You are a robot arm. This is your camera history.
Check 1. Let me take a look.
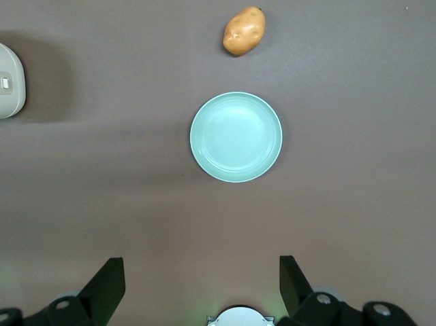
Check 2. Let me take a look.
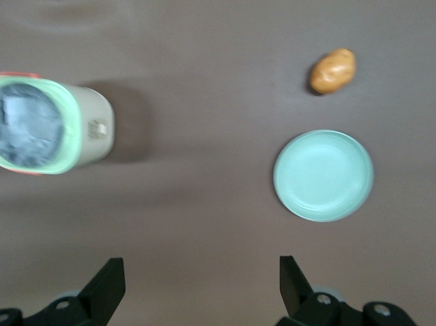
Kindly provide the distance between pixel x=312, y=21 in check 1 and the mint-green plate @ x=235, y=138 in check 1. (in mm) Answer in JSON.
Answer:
{"estimate_mm": 282}
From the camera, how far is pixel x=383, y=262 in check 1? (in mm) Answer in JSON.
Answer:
{"estimate_mm": 668}
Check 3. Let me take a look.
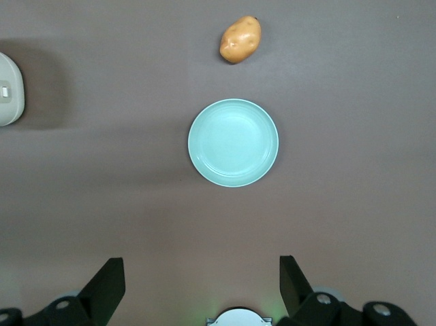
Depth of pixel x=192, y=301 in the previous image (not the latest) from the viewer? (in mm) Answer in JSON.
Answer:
{"estimate_mm": 662}
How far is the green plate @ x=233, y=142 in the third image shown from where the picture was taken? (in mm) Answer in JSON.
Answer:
{"estimate_mm": 593}
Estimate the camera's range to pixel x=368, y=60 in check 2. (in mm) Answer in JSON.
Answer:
{"estimate_mm": 527}
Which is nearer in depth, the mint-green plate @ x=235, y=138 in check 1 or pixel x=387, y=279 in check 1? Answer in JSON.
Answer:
{"estimate": "mint-green plate @ x=235, y=138 in check 1"}
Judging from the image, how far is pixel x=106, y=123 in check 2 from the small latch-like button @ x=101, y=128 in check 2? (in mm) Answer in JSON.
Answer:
{"estimate_mm": 26}
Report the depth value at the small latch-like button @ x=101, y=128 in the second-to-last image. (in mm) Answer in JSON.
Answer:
{"estimate_mm": 527}
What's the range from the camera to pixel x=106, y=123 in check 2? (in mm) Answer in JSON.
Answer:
{"estimate_mm": 549}
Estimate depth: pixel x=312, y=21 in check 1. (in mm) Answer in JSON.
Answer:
{"estimate_mm": 523}
